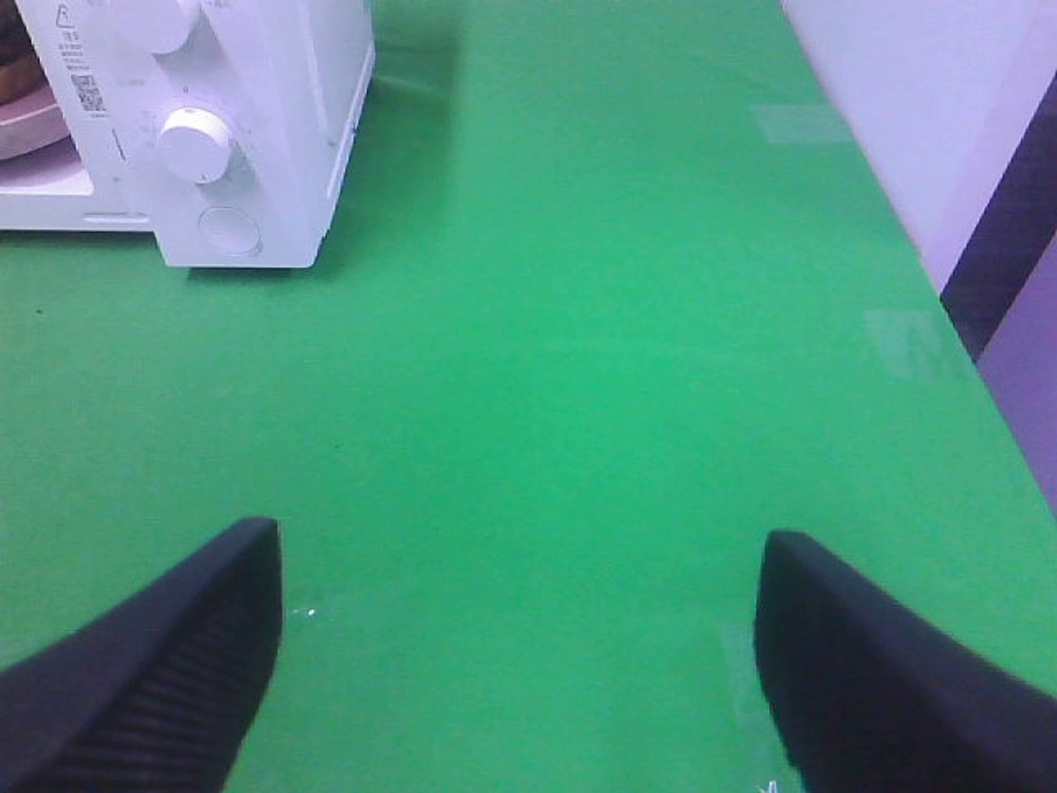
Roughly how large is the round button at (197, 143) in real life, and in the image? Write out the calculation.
Physical span ≈ 3.9 cm
Edge pixels: (180, 178), (212, 113)
Span in the image = √((212 - 180)² + (178 - 113)²) = 72 px
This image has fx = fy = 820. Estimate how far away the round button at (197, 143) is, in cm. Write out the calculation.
Distance from the camera = focal length × physical span / span in the image = 820 × 3.9 / 72 = 44.4 cm
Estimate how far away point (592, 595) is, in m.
0.379
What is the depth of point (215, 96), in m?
0.428
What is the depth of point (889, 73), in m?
0.608
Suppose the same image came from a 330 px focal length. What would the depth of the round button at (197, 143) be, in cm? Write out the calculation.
Distance from the camera = focal length × physical span / span in the image = 330 × 3.9 / 72 = 17.9 cm
